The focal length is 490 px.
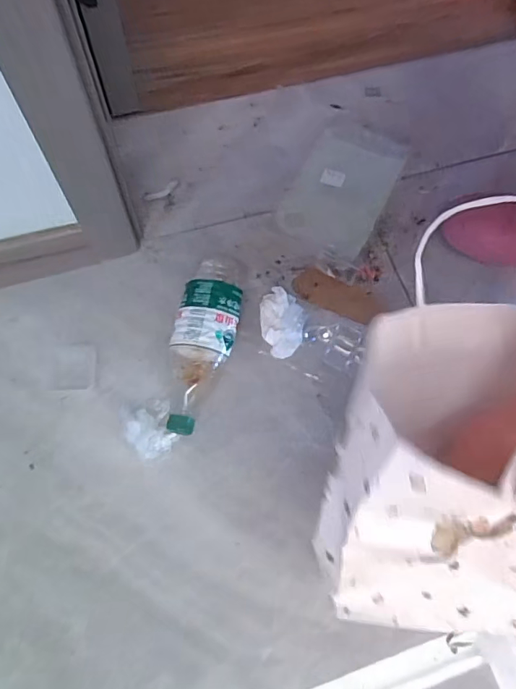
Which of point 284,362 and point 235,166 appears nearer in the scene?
point 284,362

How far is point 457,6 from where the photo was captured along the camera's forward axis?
0.881 meters

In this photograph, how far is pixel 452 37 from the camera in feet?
2.841

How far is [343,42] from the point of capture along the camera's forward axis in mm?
854

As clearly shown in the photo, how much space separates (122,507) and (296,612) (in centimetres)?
22.6

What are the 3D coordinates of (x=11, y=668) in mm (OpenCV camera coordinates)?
(-252, 331, 501)

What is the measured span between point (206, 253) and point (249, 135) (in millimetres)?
219

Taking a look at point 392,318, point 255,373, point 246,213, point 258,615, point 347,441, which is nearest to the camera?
point 347,441

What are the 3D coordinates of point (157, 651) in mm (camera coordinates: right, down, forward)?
(-106, 322, 515)

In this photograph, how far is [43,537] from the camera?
1.812 ft

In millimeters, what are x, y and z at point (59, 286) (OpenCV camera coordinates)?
(-267, -78, 659)

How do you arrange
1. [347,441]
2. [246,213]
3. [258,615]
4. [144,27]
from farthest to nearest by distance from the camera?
[144,27] → [246,213] → [258,615] → [347,441]

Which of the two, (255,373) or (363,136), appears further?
(363,136)

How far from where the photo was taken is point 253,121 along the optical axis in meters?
0.777

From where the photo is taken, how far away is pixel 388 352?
40.8cm

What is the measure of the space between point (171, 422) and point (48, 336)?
0.208 meters

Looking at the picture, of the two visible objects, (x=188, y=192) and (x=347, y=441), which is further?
(x=188, y=192)

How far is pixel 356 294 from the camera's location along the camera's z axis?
66.3 centimetres

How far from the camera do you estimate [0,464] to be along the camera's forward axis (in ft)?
1.892

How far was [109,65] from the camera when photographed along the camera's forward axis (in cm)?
78.9

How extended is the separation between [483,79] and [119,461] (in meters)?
0.818

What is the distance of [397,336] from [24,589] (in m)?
0.477

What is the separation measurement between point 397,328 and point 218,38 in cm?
70.3
